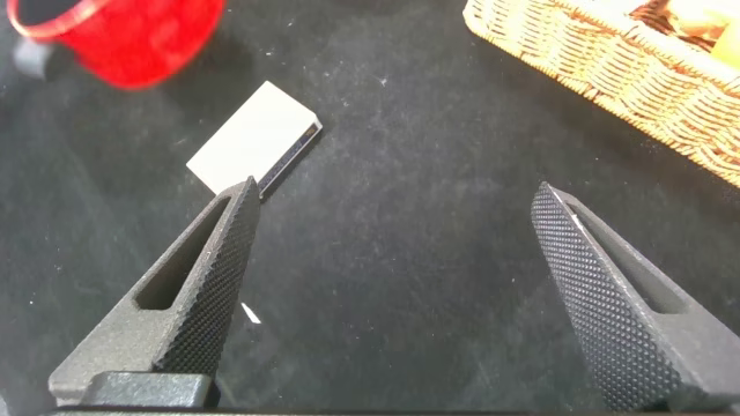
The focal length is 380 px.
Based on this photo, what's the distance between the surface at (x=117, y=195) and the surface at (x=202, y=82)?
12.8 centimeters
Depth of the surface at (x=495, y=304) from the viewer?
23.3 centimeters
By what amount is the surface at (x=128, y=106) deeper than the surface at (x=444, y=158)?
8.9 centimeters
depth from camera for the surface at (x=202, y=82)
35.0 centimeters
